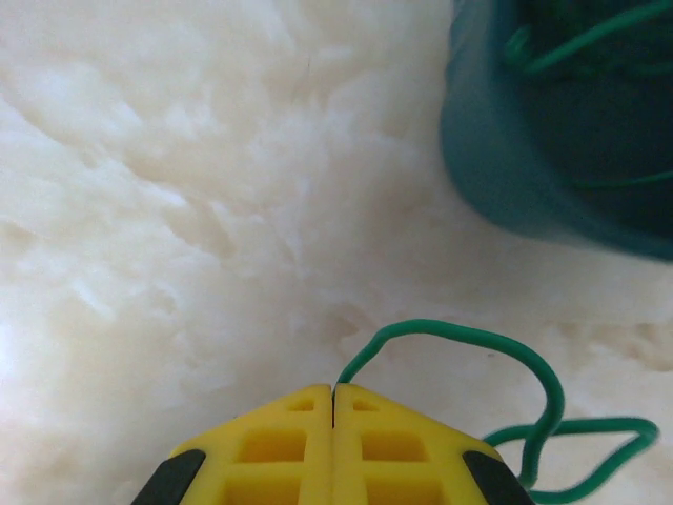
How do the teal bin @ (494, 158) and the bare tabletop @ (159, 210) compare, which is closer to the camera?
Looks like the teal bin.
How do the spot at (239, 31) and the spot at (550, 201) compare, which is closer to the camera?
Looks like the spot at (550, 201).
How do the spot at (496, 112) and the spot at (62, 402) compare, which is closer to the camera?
Looks like the spot at (496, 112).
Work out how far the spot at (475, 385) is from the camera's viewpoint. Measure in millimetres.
166 millimeters.
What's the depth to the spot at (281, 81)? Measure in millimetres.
It's about 160 millimeters away.
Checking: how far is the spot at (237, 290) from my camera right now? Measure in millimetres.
155 millimeters or so.
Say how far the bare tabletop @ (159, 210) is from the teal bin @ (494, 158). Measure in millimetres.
It's about 115 millimeters.
